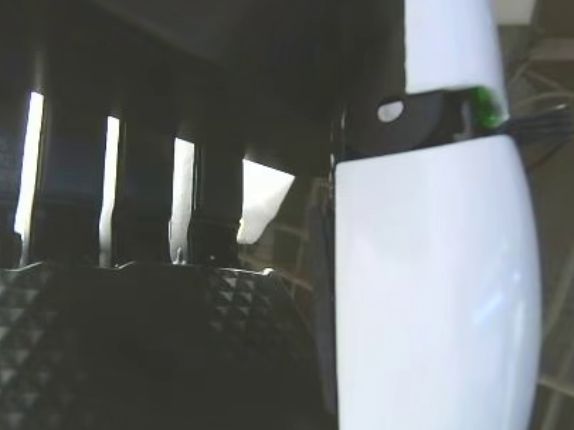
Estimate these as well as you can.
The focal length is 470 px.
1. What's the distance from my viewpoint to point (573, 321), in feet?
6.7
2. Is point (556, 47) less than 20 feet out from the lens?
Yes.
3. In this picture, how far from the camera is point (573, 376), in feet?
6.7
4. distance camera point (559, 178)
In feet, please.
6.9
